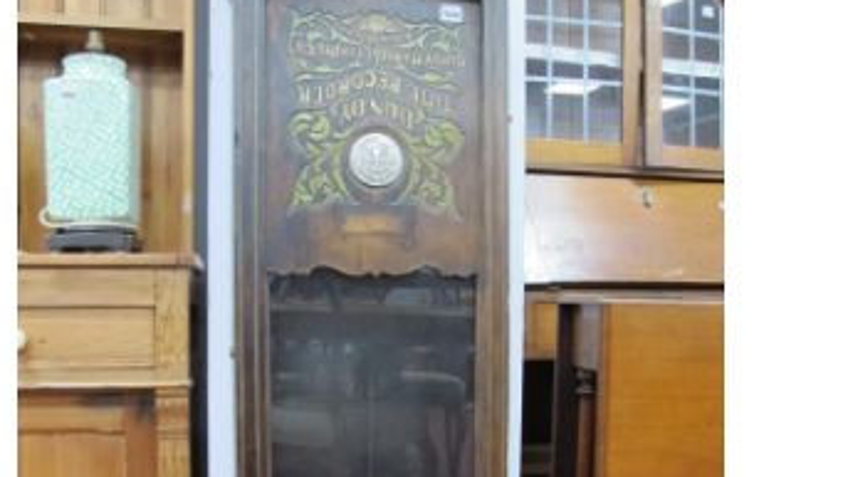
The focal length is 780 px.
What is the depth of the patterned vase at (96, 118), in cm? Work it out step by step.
Edges: (90, 32), (90, 227)
Actual size ≈ 39.4 cm
Apparent size = 227 − 32 = 195 px
Distance = focal length × actual size ÷ apparent size = 780 × 39.4 ÷ 195 = 157.6 cm
